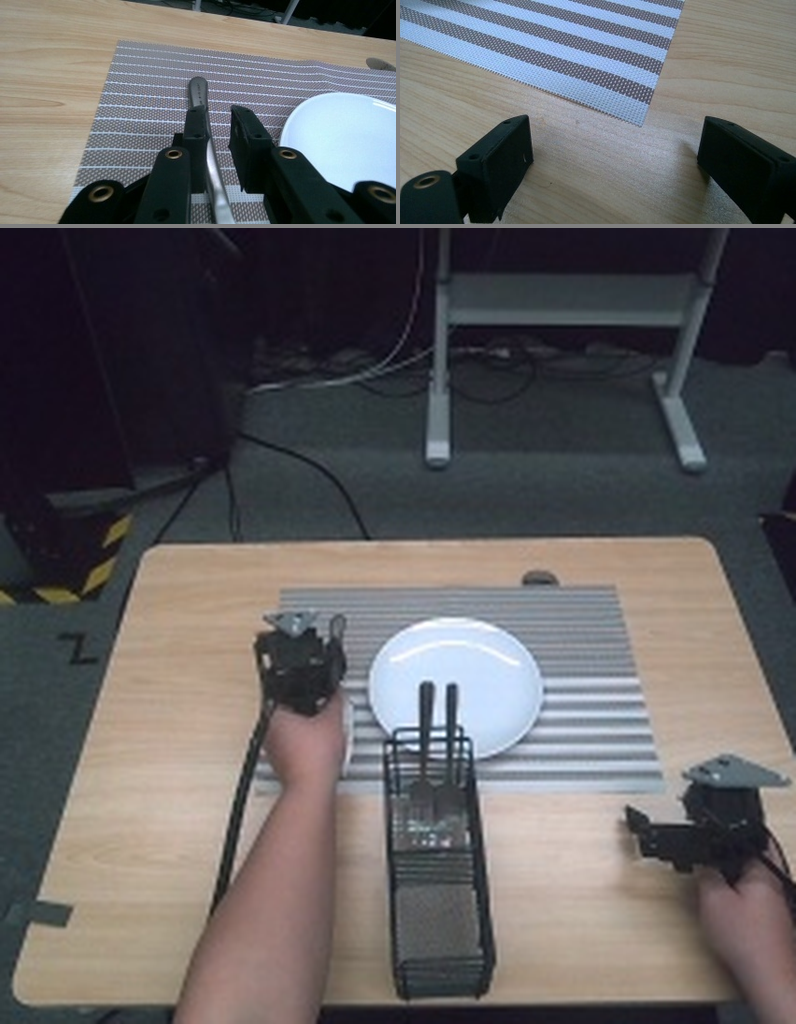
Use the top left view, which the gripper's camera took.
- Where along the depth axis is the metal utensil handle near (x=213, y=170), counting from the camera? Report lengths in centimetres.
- Its depth is about 12.6 centimetres.
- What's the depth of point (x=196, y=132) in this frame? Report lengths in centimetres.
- Maybe 8.1 centimetres.
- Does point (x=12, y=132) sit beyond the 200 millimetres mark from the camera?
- Nope
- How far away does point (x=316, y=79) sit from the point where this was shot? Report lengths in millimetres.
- Point (x=316, y=79) sits about 232 millimetres away.
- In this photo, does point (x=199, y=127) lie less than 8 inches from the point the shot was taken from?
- Yep
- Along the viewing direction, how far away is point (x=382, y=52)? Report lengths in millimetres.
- About 309 millimetres.
